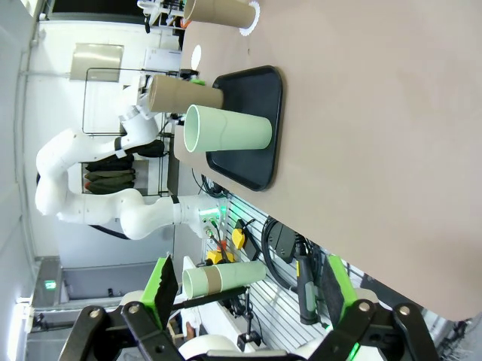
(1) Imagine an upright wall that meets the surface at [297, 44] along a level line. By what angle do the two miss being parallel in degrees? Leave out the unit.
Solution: 90
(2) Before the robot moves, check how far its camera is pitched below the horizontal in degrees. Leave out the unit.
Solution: 30
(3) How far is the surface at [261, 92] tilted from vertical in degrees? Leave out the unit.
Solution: 89
